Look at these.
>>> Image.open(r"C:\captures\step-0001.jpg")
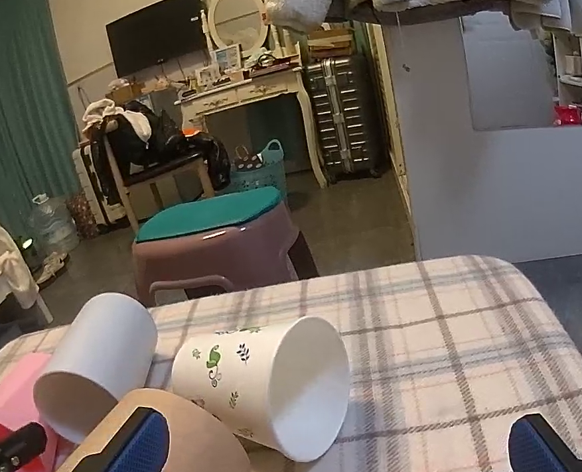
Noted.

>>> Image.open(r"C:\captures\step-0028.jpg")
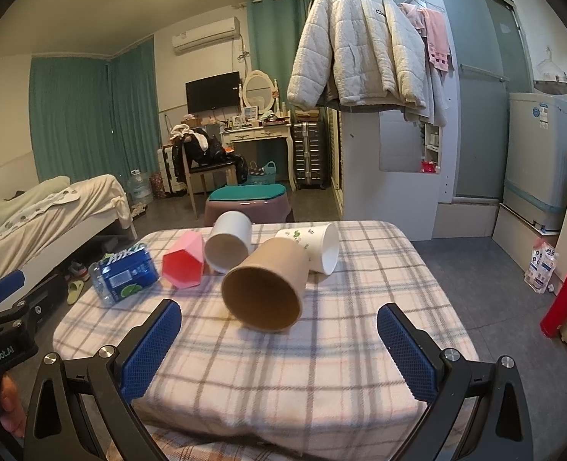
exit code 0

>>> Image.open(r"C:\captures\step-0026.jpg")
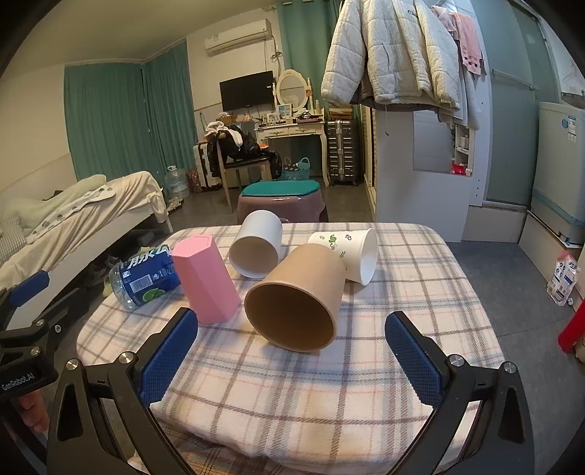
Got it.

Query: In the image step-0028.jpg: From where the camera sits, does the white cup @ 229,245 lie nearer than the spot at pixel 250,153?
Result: Yep.
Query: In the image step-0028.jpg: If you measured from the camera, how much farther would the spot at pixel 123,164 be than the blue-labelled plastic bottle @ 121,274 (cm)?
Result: It's 279.0 cm farther away.
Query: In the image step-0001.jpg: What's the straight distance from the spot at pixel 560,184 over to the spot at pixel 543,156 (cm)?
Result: Just about 11.2 cm.
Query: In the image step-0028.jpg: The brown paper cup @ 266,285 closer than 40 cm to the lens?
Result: Yep.
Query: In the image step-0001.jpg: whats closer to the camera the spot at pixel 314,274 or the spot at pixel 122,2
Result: The nearer one is the spot at pixel 314,274.
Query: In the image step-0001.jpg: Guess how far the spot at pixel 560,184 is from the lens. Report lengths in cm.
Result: Somewhere near 103.6 cm.
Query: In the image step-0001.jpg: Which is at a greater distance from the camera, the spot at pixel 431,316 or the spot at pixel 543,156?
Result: The spot at pixel 543,156, I'd say.
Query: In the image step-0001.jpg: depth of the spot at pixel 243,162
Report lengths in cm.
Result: The depth is 196.7 cm.
